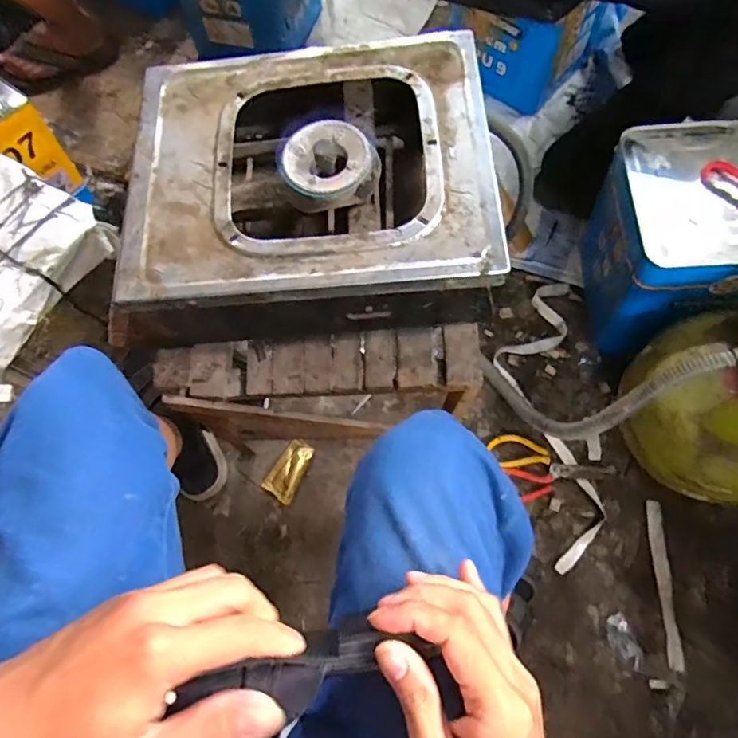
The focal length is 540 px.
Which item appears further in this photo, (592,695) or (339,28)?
(339,28)

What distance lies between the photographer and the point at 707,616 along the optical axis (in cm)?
77.0

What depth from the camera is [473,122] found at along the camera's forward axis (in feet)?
1.627

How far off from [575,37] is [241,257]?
91.8 cm

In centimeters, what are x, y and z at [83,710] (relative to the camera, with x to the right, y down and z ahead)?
(-11.8, 14.1, 22.2)

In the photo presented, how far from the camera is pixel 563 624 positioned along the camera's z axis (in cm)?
77.9

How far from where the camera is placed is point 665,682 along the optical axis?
2.437 feet

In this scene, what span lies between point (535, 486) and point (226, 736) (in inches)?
26.48

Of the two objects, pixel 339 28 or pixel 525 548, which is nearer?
pixel 525 548

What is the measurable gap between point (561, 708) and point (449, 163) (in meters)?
0.734

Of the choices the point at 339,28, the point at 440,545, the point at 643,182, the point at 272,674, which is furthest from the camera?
the point at 339,28

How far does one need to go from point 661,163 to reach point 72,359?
30.12 inches

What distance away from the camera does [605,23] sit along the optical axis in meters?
1.120

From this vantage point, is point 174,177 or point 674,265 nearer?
point 174,177

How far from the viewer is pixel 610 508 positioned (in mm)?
818

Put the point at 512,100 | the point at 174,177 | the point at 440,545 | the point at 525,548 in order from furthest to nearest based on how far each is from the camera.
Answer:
the point at 512,100
the point at 174,177
the point at 525,548
the point at 440,545

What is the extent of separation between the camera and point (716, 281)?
70.1 centimetres

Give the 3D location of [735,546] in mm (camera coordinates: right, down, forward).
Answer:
(535, 259, 784)

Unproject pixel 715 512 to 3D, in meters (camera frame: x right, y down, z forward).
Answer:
(0.520, 0.216, 0.806)

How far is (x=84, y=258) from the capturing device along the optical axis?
74.8 cm

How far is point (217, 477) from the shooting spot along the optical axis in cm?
84.4

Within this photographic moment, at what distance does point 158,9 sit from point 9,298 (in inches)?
37.44

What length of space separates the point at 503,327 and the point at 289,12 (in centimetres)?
78.7
